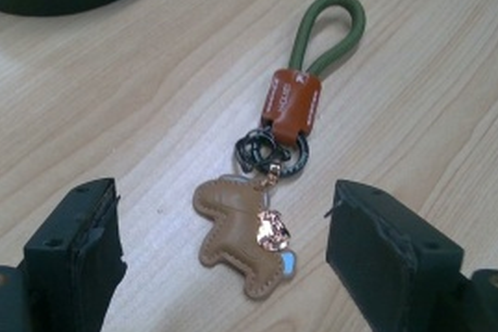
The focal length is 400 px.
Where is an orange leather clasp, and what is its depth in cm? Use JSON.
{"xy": [293, 93], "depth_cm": 19.8}
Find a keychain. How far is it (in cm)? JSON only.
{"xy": [247, 238], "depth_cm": 17.6}
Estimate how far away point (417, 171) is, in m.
0.197
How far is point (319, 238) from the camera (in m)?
0.183
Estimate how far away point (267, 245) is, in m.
0.175
